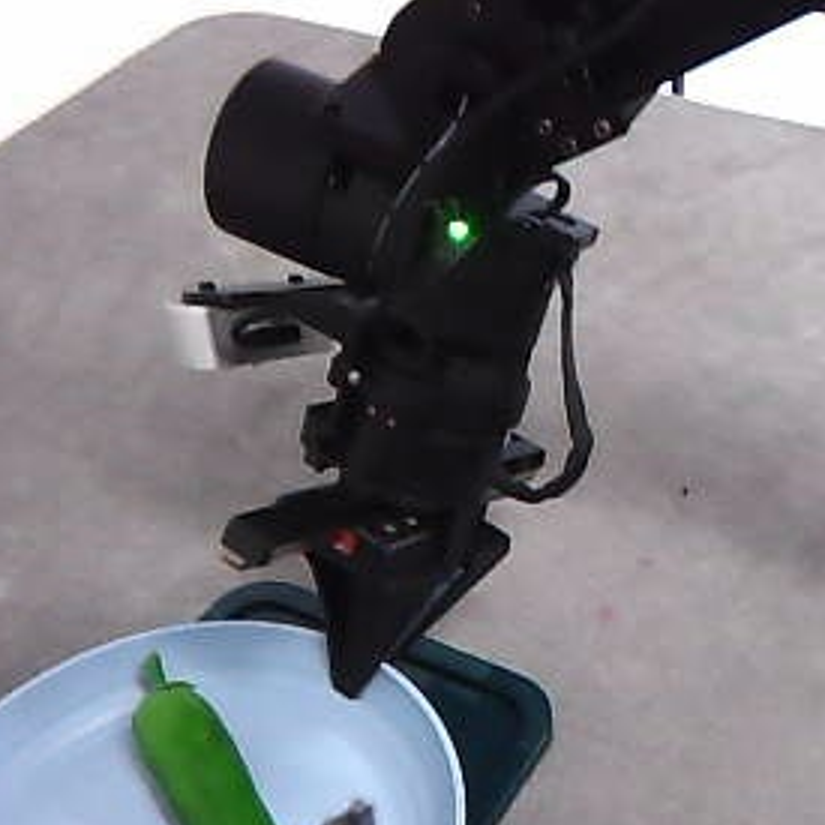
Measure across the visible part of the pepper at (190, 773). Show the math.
Real span: about 3.1 cm
Edges: (158, 790), (238, 750)
Span in the image = sqrt((238 - 158)^2 + (790 - 750)^2) = 89 px
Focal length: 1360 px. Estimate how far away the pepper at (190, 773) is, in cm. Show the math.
Distance from the camera = focal length * real span / span in the image = 1360 * 3.1 / 89 = 47.4 cm
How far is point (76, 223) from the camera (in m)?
0.82
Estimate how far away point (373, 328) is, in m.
0.42
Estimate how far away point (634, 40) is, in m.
0.37
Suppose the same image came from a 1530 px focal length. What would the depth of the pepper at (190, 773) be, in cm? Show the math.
Distance from the camera = focal length * real span / span in the image = 1530 * 3.1 / 89 = 53.3 cm
